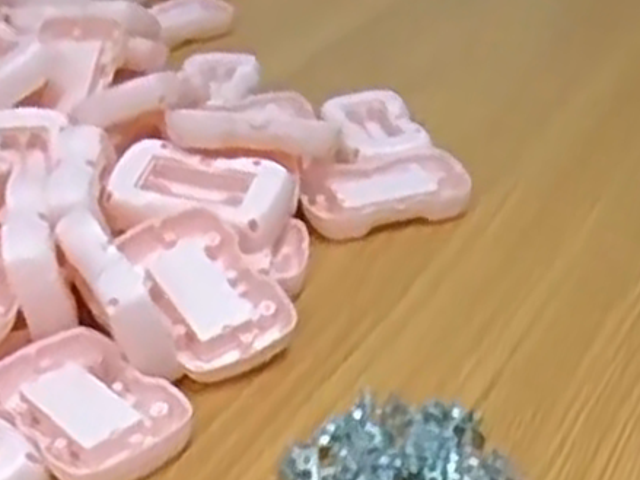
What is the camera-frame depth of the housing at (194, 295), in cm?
48.8
